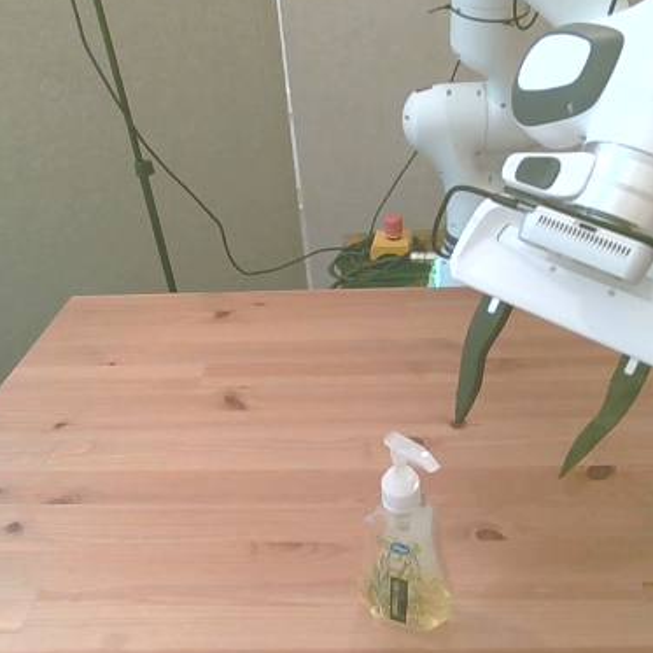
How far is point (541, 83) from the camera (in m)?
0.508
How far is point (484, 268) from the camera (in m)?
0.512
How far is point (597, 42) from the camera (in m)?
0.479
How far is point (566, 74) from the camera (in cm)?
49.2
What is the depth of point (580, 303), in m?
0.479
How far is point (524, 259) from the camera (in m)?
0.500
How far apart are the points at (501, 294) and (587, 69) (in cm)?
16.7
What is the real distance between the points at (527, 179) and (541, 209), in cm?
2.4
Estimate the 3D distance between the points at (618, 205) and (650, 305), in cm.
7.0
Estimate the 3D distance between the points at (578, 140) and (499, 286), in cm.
13.1
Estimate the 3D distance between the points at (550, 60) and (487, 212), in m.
0.121
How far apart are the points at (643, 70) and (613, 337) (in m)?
0.176
